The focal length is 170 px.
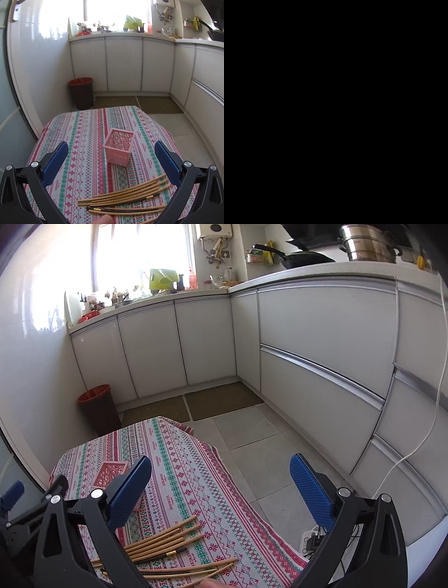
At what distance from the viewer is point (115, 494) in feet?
0.210

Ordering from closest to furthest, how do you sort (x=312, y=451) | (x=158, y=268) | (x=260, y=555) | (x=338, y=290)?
(x=260, y=555) < (x=338, y=290) < (x=312, y=451) < (x=158, y=268)

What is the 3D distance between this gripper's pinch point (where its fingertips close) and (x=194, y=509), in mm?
257

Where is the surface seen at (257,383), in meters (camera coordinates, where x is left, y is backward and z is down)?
(-0.230, -1.054, -0.162)

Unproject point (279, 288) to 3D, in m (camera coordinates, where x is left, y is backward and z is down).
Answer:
(-0.249, -0.574, -0.518)

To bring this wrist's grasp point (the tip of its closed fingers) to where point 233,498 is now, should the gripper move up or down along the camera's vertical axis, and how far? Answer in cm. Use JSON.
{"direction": "down", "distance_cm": 15.2}

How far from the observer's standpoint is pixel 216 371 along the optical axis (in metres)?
1.308

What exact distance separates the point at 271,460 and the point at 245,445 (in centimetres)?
15.1

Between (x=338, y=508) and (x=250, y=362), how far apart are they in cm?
108.3

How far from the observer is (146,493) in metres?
0.348

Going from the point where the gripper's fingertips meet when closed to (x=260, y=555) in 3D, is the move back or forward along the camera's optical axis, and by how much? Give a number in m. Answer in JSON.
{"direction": "forward", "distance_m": 0.083}

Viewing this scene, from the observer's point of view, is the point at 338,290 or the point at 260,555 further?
the point at 338,290

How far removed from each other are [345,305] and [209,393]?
1.087 metres

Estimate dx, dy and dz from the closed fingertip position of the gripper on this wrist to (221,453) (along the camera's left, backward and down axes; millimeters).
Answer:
(-1, -664, 173)

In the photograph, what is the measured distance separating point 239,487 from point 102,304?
187.2 centimetres

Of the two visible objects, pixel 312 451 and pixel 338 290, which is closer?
pixel 338 290

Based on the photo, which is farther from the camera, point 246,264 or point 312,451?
point 246,264

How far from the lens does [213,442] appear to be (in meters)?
0.864

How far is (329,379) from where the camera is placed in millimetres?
502

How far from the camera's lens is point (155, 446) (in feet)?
1.603

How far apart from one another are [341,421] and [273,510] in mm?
390

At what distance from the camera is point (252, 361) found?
1.052 m

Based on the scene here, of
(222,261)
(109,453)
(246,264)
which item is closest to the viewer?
(109,453)

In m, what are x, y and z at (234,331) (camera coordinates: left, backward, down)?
(-0.097, -1.167, -0.564)

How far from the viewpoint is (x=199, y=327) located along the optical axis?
109.6 cm

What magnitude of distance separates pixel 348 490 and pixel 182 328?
1204mm

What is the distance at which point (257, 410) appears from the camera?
1.061 meters
